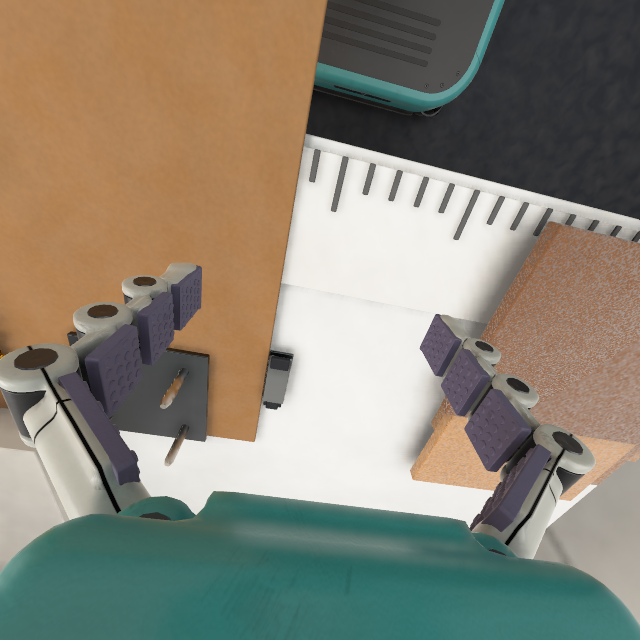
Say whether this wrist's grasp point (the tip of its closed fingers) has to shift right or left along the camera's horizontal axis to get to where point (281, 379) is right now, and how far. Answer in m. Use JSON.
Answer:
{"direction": "left", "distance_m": 0.051}

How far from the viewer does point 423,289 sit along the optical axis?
344 millimetres

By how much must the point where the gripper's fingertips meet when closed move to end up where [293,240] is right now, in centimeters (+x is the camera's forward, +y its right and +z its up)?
(16.5, -2.8, 8.0)

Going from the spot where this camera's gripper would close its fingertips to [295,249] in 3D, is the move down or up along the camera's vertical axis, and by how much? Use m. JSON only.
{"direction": "up", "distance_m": 0.071}

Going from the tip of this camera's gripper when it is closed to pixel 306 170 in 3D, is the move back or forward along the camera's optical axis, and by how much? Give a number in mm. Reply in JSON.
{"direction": "forward", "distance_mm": 131}

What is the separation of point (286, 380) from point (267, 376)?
0.085ft

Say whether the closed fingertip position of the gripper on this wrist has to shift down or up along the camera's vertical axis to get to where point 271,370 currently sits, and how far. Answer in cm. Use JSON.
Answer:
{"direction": "down", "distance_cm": 7.2}

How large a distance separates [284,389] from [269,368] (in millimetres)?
41

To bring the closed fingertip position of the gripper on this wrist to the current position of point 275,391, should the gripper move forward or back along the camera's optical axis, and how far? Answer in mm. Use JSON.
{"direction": "forward", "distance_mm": 257}

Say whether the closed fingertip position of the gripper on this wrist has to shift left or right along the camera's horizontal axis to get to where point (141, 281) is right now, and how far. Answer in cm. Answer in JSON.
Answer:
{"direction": "left", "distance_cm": 6.7}

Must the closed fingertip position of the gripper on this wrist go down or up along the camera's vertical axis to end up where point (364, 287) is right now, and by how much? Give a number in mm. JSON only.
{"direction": "up", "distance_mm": 33}

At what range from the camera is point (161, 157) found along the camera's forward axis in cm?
27.0

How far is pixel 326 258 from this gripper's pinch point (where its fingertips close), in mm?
186

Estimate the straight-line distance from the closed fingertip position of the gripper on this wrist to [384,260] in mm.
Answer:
200

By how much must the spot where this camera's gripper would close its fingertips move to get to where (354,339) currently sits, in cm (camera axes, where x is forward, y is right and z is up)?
(23.4, 4.5, -3.1)

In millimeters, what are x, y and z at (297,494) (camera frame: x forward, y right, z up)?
(564, -43, -335)

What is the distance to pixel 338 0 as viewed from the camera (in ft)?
1.93

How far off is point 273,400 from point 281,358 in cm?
7.9

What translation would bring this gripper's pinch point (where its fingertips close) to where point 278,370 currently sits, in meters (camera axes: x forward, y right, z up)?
(0.238, -0.054, -0.072)

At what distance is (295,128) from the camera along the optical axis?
0.26 meters
